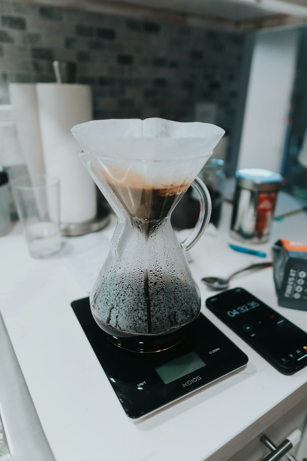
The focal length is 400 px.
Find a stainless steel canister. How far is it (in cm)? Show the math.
Pixel: (254, 204)
Edges: (248, 241), (259, 168)
Span in pixels = sqrt((259 - 248)^2 + (241 - 168)^2) = 74 px
Actual span: about 14.1 cm
Distance from the camera = focal length * actual span / span in pixels = 400 * 14.1 / 74 = 76.2 cm
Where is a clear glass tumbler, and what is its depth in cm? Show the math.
Pixel: (39, 213)
Edges: (33, 175), (45, 256)
Span in pixels = sqrt((45 - 33)^2 + (256 - 175)^2) = 82 px
Actual span: about 14.9 cm
Distance from the camera = focal length * actual span / span in pixels = 400 * 14.9 / 82 = 72.7 cm
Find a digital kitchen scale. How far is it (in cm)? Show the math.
Pixel: (164, 365)
Edges: (99, 360), (242, 365)
Span in pixels = sqrt((242 - 99)^2 + (365 - 360)^2) = 143 px
Actual span: about 16.8 cm
Distance from the camera = focal length * actual span / span in pixels = 400 * 16.8 / 143 = 47.0 cm
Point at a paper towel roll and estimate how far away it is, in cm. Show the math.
Pixel: (67, 147)
Edges: (57, 83), (78, 222)
Span in pixels = sqrt((78 - 57)^2 + (222 - 83)^2) = 141 px
Actual span: about 25.9 cm
Distance from the camera = focal length * actual span / span in pixels = 400 * 25.9 / 141 = 73.5 cm
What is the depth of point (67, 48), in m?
0.821
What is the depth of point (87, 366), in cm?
48.3
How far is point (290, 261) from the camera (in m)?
0.582
